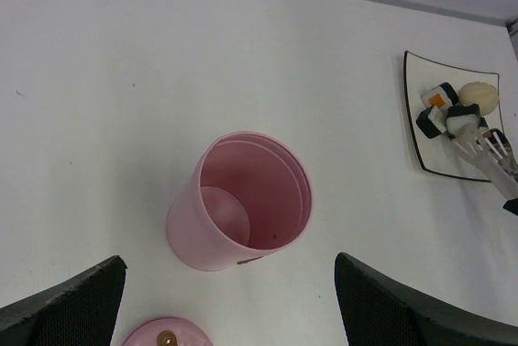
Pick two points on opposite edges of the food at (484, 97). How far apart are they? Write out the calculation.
Actual size: about 5.7 cm
Edges: (462, 87), (497, 104)
Size in pixels = sqrt((497 - 462)^2 + (104 - 87)^2) = 39 px
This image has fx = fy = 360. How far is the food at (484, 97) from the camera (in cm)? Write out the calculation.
Distance from the camera = focal length * actual size / size in pixels = 360 * 5.7 / 39 = 52.6 cm
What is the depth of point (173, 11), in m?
0.50
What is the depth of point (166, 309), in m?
0.40
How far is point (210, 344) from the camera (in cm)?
39.3
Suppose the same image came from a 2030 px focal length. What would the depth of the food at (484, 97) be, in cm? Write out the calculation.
Distance from the camera = focal length * actual size / size in pixels = 2030 * 5.7 / 39 = 296.7 cm
